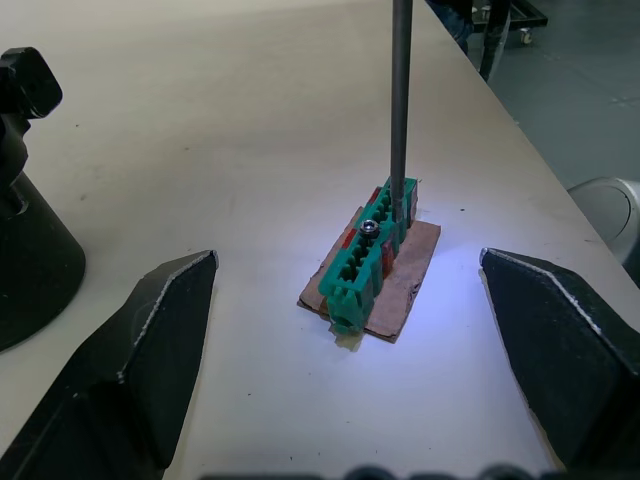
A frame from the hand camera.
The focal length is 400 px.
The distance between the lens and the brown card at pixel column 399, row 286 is eleven centimetres.
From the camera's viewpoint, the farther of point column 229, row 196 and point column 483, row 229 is point column 229, row 196.
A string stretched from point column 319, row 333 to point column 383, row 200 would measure four centimetres.
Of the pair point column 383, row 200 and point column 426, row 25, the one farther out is point column 426, row 25.
